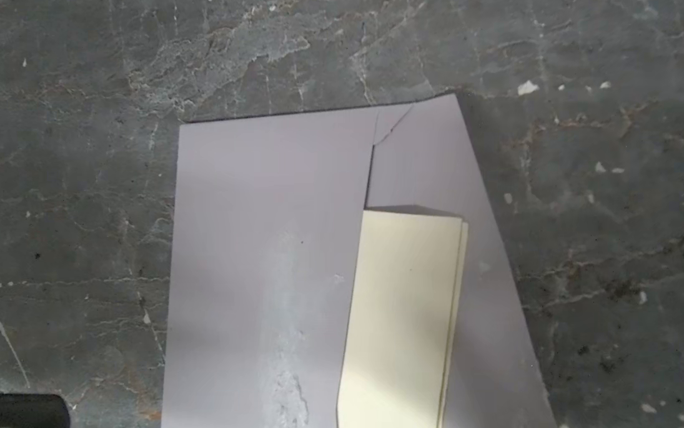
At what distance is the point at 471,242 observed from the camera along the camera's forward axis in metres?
0.15

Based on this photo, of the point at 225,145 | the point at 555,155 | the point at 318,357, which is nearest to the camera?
the point at 555,155

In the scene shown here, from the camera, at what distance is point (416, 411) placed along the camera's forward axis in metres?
0.15

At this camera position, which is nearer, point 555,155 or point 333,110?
point 555,155

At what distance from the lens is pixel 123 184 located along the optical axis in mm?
217

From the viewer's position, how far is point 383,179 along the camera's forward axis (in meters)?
0.17

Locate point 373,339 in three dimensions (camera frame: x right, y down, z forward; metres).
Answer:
(0.012, 0.045, 0.157)

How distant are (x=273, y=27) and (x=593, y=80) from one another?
13.4cm

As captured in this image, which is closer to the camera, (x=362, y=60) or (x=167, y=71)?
(x=362, y=60)

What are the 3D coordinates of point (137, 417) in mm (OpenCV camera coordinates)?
(-90, 85, 193)

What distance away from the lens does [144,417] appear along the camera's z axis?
0.628 ft

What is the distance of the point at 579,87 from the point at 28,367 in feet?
0.90

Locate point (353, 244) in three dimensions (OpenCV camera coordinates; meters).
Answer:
(0.005, 0.012, 0.167)

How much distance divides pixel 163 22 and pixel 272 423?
0.602 feet

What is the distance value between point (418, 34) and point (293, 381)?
0.456 ft

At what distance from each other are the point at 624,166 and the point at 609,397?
7.3 centimetres

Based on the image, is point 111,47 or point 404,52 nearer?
point 404,52

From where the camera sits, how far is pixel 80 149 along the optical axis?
0.758 feet

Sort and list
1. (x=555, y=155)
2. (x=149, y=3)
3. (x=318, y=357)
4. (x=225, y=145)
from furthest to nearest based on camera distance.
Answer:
(x=149, y=3) > (x=225, y=145) > (x=318, y=357) > (x=555, y=155)

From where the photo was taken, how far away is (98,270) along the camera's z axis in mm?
214

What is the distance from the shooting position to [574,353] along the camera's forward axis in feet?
0.43

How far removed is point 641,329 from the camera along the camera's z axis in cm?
12.5

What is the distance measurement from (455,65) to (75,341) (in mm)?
210
